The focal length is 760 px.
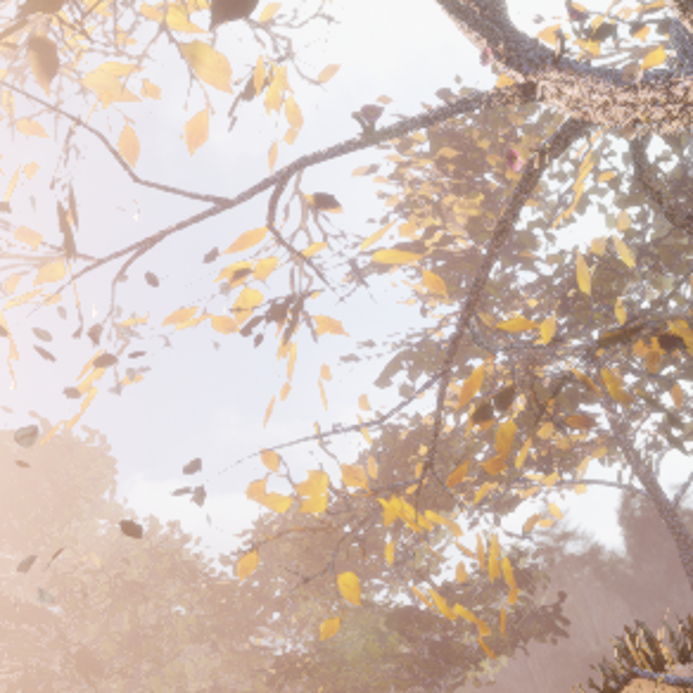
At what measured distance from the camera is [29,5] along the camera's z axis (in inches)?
470

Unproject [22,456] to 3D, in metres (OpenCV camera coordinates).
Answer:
(-19.99, 6.93, 47.66)

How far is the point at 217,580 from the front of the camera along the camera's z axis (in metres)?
50.8

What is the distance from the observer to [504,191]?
35.6 metres

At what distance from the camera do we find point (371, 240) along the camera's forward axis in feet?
56.9

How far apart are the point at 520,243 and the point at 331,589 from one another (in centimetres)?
2011

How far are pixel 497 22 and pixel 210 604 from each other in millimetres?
46086

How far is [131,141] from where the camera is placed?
16.6m

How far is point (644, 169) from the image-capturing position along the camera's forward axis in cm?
1235

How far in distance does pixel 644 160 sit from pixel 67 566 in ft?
165

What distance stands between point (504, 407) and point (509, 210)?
220 inches

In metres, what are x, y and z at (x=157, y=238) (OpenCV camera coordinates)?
(-3.27, -1.87, 13.51)

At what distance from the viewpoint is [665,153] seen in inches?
1459

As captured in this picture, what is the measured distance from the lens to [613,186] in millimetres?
31530

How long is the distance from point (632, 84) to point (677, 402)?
40.2ft

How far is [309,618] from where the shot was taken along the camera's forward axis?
54.3 metres

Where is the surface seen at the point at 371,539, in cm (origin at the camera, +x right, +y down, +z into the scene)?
(141, 1027, 3979)
